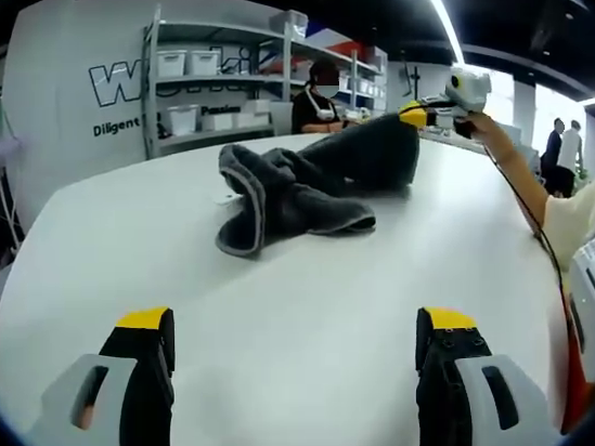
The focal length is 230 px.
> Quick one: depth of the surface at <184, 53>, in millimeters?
1395
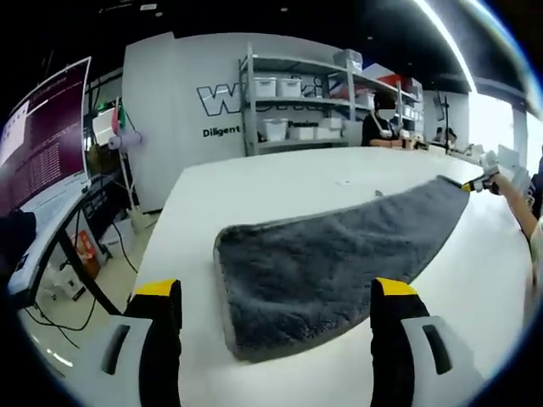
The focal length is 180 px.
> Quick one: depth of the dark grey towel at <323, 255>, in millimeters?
191
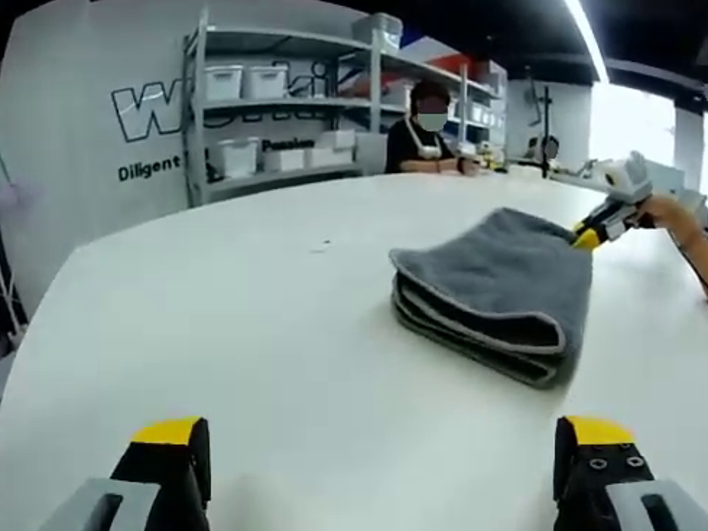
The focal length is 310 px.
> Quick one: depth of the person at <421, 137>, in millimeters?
1585
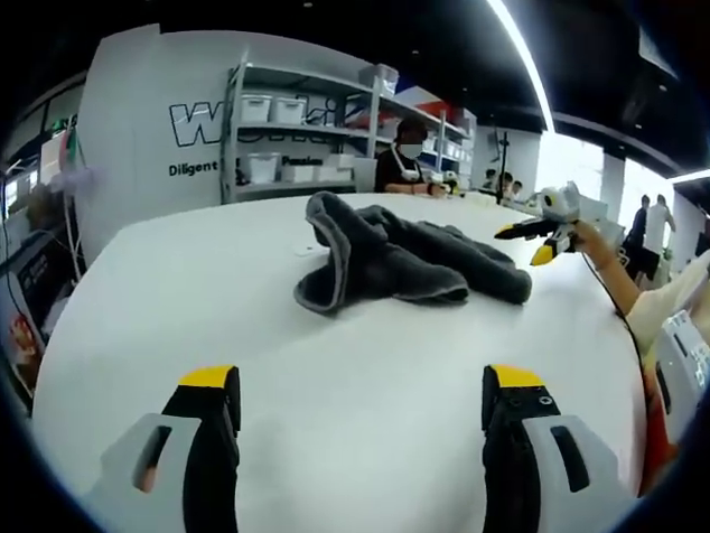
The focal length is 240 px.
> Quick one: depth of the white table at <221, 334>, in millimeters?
200
